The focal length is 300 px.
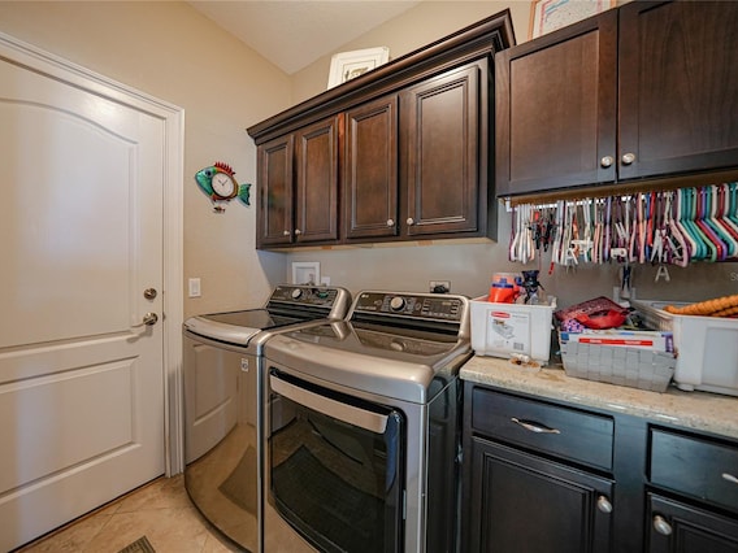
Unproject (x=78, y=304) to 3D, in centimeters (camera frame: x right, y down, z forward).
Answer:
(-149, 14, 147)

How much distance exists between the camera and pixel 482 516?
100 cm

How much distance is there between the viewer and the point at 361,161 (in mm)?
1666

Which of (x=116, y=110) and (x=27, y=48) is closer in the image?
(x=27, y=48)

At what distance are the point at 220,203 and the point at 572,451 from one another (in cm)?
221

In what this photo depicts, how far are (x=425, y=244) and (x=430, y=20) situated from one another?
4.54 feet

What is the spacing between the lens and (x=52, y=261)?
1.38 metres

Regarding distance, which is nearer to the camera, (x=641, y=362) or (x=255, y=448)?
(x=641, y=362)

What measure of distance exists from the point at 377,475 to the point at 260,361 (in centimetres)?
62

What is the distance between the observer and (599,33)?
3.51 feet

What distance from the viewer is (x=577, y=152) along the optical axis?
111 cm

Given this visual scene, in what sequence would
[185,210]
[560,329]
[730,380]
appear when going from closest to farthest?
[730,380] → [560,329] → [185,210]

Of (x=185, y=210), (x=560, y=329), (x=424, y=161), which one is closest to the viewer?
(x=560, y=329)

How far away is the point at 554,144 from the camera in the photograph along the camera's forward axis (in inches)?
45.1

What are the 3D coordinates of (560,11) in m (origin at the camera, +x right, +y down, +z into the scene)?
(0.86, -1.19, 1.36)

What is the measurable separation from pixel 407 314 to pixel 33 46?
2.15 meters

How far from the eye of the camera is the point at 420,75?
1476 mm

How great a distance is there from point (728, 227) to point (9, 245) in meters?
2.74

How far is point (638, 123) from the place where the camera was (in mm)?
1013

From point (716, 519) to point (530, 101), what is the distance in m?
1.35

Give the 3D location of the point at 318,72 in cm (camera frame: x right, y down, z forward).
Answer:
(-40, -163, 234)

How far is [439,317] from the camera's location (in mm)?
1458

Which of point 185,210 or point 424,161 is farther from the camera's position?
point 185,210
